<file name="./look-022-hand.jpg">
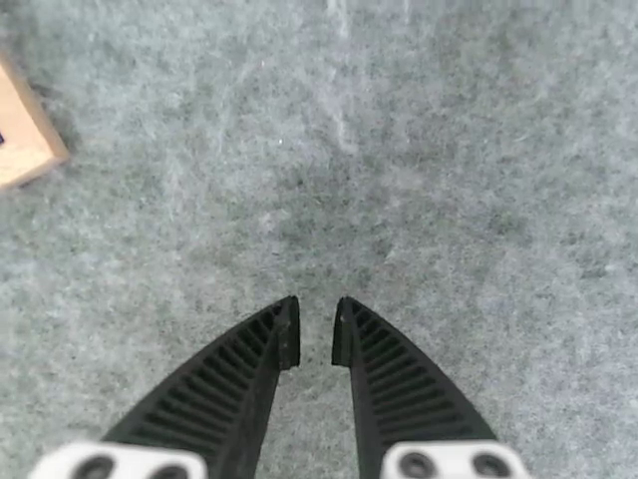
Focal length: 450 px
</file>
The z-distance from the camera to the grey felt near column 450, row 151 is 0.138 m.
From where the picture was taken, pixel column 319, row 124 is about 0.135 m away.
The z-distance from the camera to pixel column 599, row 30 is 0.136 m.
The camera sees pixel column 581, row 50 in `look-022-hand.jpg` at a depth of 0.136 m.
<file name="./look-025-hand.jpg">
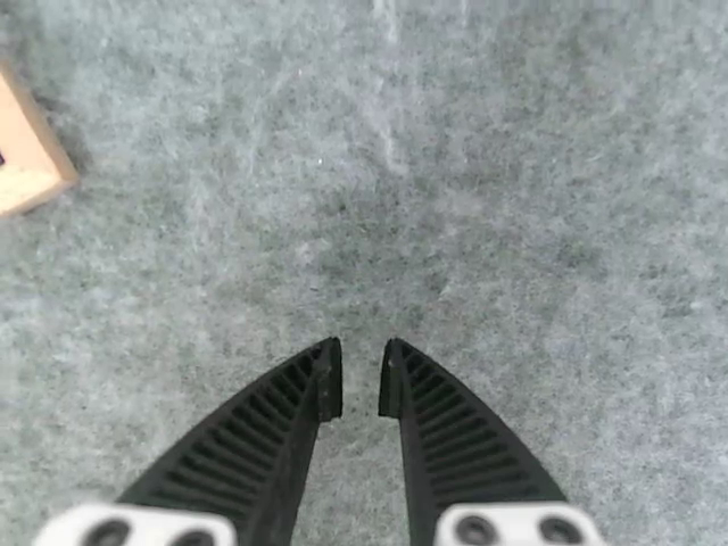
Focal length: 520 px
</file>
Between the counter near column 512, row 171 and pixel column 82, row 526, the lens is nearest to pixel column 82, row 526.
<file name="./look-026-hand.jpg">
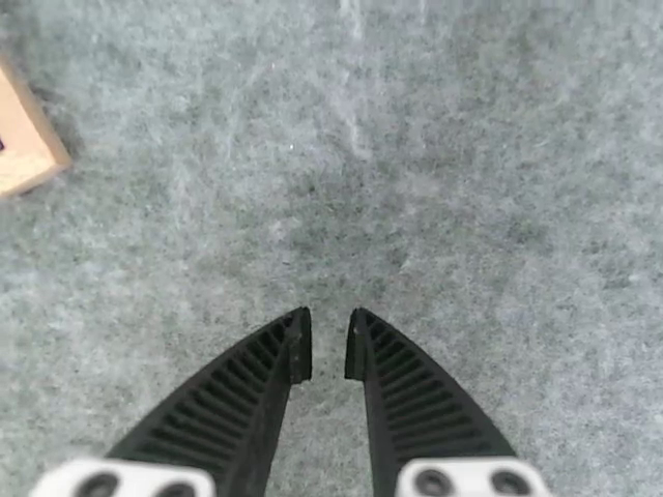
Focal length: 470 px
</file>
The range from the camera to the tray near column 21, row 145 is 0.124 m.
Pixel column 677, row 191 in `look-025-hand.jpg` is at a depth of 0.141 m.
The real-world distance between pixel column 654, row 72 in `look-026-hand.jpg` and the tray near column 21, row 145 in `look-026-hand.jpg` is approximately 0.179 m.
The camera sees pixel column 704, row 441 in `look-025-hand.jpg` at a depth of 0.150 m.
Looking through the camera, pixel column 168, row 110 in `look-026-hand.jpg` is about 0.132 m away.
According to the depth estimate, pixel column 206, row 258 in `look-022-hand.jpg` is 0.138 m from the camera.
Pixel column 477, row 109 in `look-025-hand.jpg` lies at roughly 0.135 m from the camera.
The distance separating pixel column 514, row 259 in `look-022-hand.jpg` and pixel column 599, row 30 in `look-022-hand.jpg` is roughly 0.073 m.
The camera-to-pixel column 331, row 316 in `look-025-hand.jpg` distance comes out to 0.140 m.
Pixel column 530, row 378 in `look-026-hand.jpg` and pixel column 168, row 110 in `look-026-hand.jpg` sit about 0.135 m from each other.
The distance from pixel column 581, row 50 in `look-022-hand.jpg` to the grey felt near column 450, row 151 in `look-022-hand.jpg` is 0.049 m.
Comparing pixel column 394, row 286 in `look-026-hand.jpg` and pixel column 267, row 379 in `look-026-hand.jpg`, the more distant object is pixel column 394, row 286 in `look-026-hand.jpg`.
